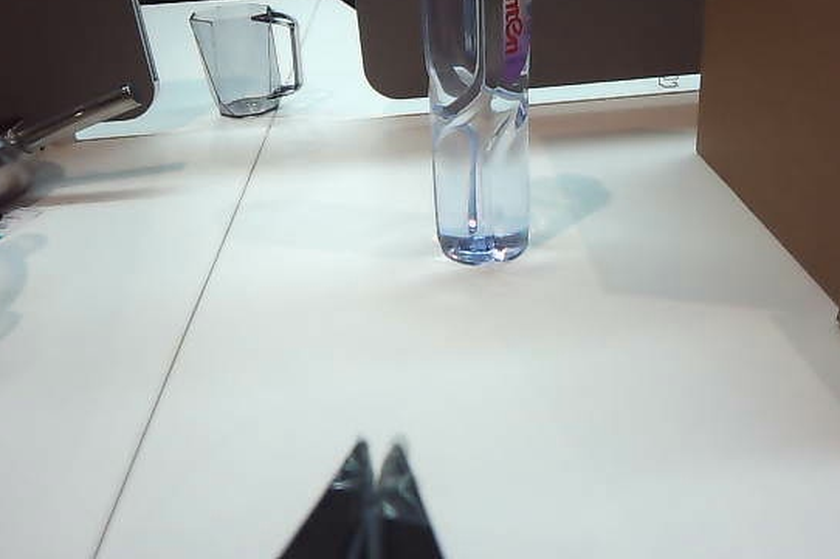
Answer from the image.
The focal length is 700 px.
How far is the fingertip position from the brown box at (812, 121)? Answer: around 38.3 centimeters
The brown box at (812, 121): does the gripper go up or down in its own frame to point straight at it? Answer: down
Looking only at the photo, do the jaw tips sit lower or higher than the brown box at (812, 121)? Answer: lower
